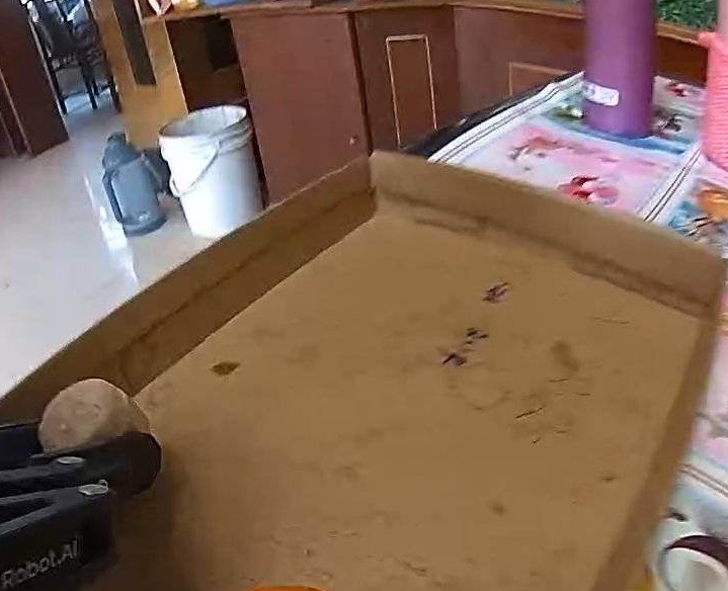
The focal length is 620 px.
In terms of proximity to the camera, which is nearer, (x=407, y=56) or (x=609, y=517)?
(x=609, y=517)

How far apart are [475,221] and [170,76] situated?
1961 millimetres

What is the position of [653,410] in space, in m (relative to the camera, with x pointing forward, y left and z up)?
(0.224, -0.115, -0.038)

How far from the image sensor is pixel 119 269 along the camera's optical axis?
6.289ft

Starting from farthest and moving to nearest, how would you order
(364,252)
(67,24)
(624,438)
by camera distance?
(67,24) → (364,252) → (624,438)

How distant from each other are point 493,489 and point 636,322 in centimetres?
12.4

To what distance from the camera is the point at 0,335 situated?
5.603 feet

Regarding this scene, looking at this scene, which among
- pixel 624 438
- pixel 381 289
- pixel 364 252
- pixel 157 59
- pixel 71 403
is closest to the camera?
pixel 71 403

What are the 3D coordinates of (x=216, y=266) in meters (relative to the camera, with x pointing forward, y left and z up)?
(0.281, 0.067, 0.014)

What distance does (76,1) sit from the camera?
371.5 centimetres

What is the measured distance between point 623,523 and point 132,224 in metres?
2.098

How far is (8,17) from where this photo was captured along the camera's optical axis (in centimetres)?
294.2

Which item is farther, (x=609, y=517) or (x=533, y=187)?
(x=533, y=187)

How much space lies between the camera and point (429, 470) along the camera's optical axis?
204 millimetres

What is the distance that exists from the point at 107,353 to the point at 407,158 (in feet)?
0.636

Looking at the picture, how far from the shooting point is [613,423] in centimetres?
21.8

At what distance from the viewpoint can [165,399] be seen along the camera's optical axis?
0.244 m

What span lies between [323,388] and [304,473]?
0.043 metres

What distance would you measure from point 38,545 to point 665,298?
0.281 m

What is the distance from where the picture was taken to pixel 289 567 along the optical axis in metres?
0.175

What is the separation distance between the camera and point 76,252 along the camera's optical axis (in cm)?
208.7

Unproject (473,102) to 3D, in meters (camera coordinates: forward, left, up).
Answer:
(1.514, -0.281, 0.497)

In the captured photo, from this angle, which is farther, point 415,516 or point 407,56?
point 407,56
